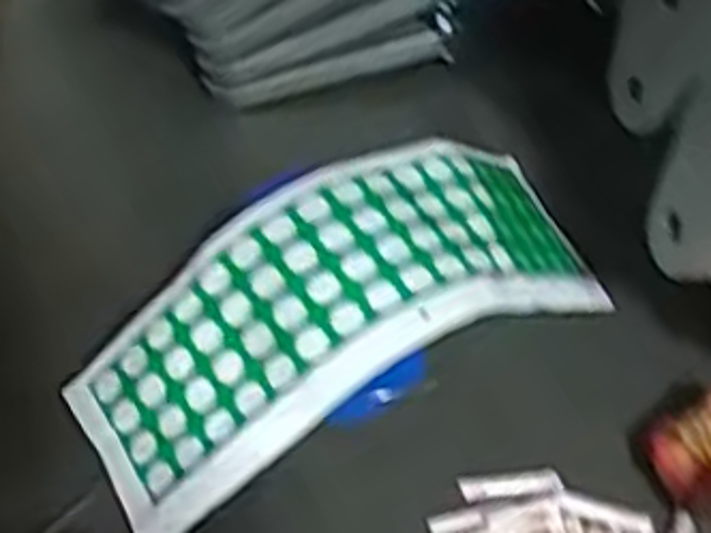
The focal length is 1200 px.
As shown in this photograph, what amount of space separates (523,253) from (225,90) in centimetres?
16.6

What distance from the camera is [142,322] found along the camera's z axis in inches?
15.20

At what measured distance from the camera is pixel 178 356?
37.8 cm

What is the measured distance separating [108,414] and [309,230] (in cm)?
8.7

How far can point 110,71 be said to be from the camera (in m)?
0.694

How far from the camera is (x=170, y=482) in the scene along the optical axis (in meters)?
0.364

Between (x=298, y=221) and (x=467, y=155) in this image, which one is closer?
(x=298, y=221)

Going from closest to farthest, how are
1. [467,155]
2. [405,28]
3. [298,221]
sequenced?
[298,221] < [467,155] < [405,28]

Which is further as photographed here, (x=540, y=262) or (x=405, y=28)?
(x=405, y=28)

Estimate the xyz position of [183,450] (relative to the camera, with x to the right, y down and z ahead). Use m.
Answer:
(-0.053, 0.057, 0.366)

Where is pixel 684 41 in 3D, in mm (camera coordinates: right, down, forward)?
(102, -70, 381)

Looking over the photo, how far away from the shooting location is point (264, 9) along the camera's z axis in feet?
1.570

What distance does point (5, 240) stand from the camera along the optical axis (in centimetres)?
138.5

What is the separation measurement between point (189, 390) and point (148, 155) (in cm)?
44.8

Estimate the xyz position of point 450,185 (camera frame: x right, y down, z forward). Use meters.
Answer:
(0.032, -0.027, 0.406)

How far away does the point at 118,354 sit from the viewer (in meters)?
0.388

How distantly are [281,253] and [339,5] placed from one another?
0.502 ft

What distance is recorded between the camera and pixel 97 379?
390 mm

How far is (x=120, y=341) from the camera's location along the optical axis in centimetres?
38.9

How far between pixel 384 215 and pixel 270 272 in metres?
0.041

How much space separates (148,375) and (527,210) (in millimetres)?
150

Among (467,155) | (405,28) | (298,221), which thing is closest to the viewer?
(298,221)
